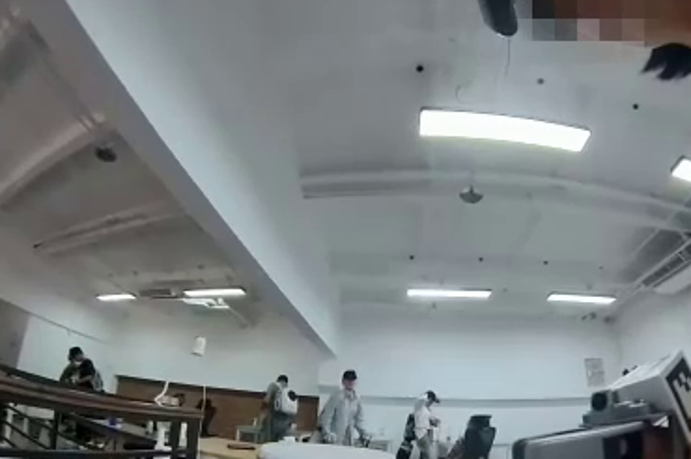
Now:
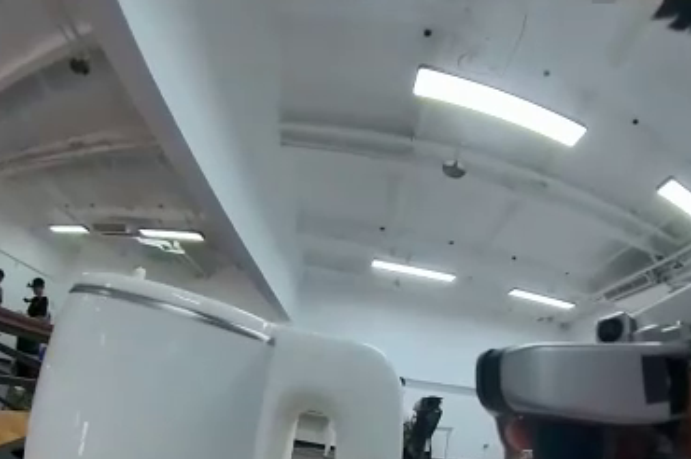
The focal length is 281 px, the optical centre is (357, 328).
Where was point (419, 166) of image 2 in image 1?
[437, 197]
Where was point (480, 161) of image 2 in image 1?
[494, 179]
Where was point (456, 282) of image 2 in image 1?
[492, 296]
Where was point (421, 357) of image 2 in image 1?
[468, 374]
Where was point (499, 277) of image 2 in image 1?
[534, 283]
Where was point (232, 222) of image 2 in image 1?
[269, 275]
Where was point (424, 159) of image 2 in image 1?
[441, 189]
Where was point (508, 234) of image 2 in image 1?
[535, 241]
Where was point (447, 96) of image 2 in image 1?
[452, 131]
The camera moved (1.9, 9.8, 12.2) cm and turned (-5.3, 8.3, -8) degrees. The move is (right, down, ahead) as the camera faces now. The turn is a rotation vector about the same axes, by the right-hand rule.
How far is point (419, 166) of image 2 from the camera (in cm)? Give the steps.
Same point in image 1: (437, 197)
Lens distortion: too large to triangulate
Estimated depth ≈ 270.8 cm
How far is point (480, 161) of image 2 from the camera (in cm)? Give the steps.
Same point in image 1: (494, 179)
Lens distortion: too large to triangulate
Estimated depth ≈ 256.9 cm
